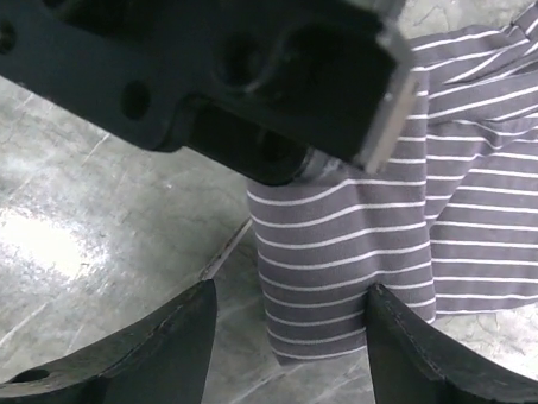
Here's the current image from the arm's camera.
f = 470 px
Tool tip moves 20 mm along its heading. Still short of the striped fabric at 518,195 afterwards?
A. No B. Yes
B
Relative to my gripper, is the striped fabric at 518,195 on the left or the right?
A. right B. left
A
